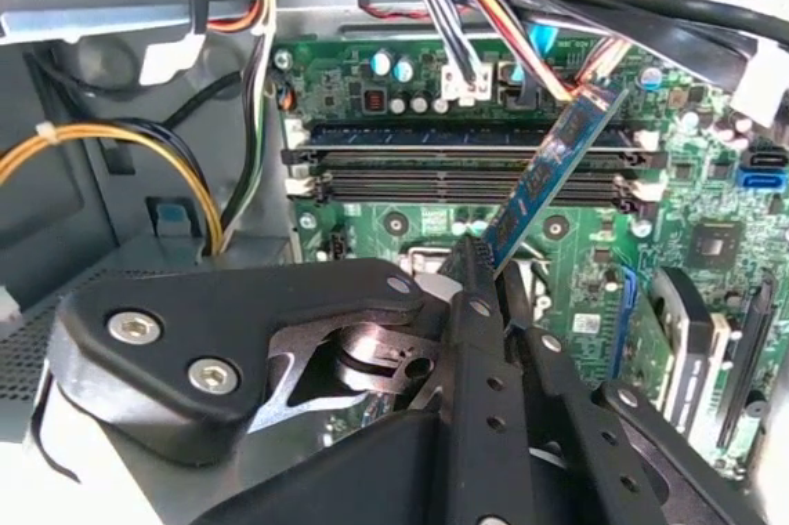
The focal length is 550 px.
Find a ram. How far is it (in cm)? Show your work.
Pixel: (560, 163)
Edge pixels: (490, 249), (605, 90)
Apparent size = √((605 - 490)² + (249 - 90)²) = 196 px
Actual size ≈ 5.5 cm
Distance = focal length × actual size / apparent size = 550 × 5.5 / 196 = 15.4 cm
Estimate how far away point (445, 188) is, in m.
0.247
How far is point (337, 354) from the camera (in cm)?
11.4
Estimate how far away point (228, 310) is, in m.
0.086
